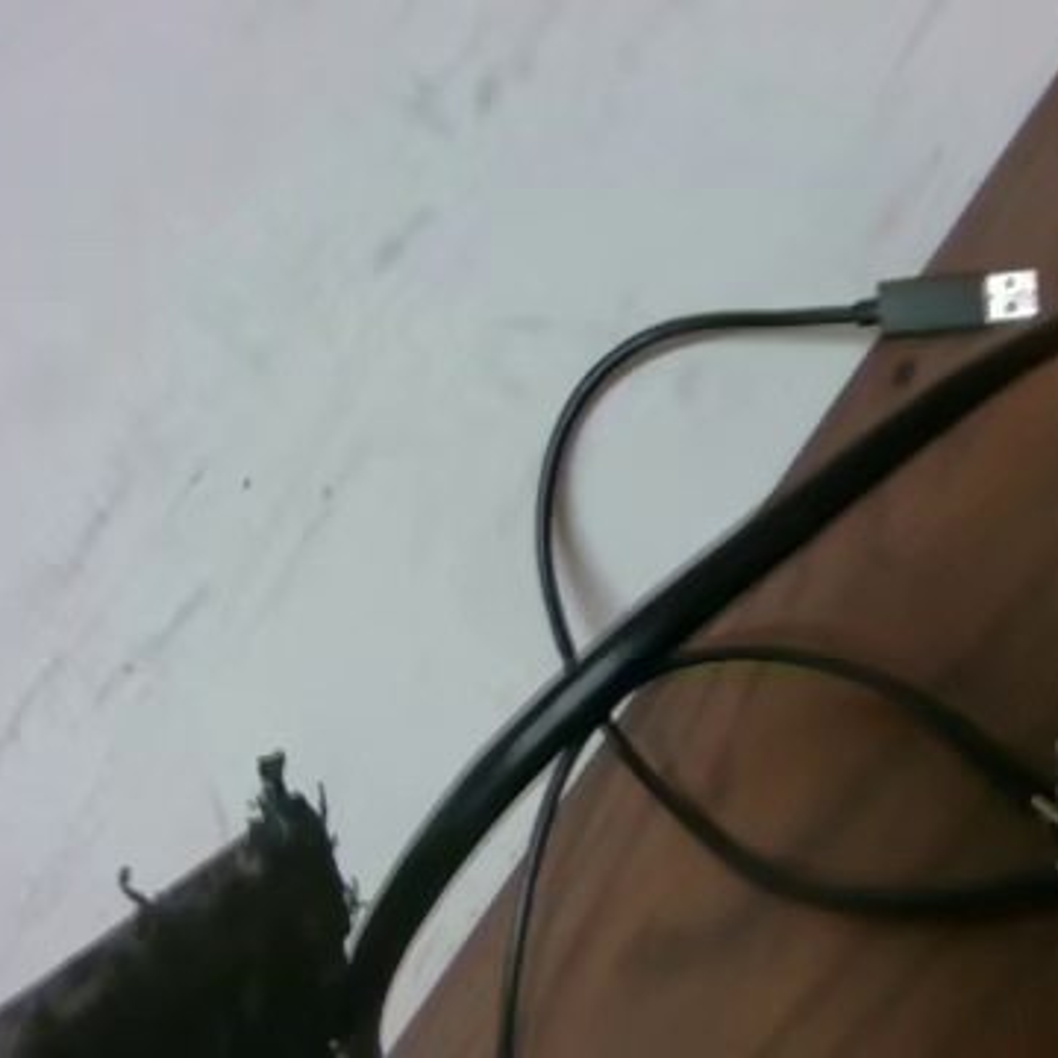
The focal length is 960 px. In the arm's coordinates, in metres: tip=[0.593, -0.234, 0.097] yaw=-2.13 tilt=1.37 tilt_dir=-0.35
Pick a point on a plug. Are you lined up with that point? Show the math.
Plug: at (968, 301)
Where the gripper would land if it went straight down: right of the picture
Gap right in the picture ~ 0.028 m (measured in the arm's xy plane; from this camera angle, the point appears left of the landing spot)
Gap up in the picture ~ 0.203 m
Picture right, in the arm's axes = (cos(yaw), sin(yaw)) = (cos(-2.13), sin(-2.13)) = (-0.531, -0.848)
Picture up, in the arm's axes = (-sin(yaw), cos(yaw)) = (0.848, -0.531)
Move = gap right * picture right + gap up * picture up = 0.028 * (-0.531, -0.848) + 0.203 * (0.848, -0.531) = (0.157, -0.132) m
Goal = tip + move = (0.593, -0.234) + (0.157, -0.132) = (0.750, -0.366) m
Length of the move = sqrt(0.157**2 + (-0.132)**2) = 0.205 m
Lined up (within 0.02 m)? 0.205 >= 0.02, so no
